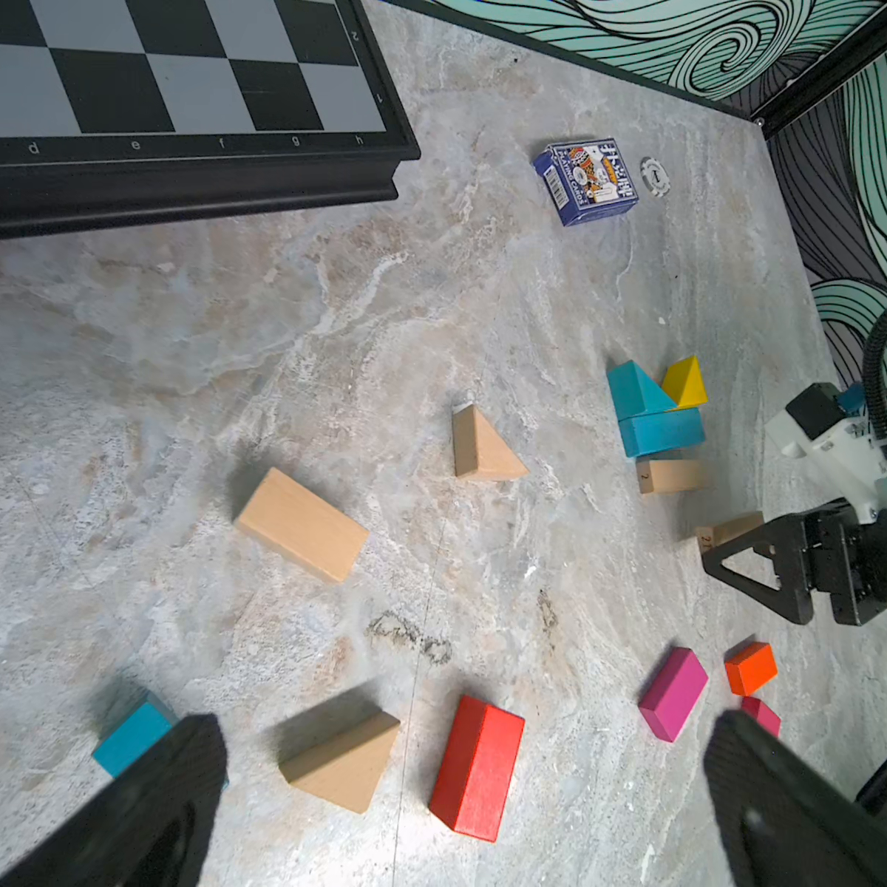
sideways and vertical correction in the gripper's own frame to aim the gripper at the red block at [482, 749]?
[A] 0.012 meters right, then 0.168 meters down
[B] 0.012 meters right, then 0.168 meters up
[A]

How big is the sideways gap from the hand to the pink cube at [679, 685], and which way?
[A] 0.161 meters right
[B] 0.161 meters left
[A]

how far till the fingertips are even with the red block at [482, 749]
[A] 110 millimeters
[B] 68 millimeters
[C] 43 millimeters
[A]

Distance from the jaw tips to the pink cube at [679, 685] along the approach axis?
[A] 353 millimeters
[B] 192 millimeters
[B]

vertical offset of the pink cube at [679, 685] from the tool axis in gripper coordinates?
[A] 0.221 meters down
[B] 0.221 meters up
[A]

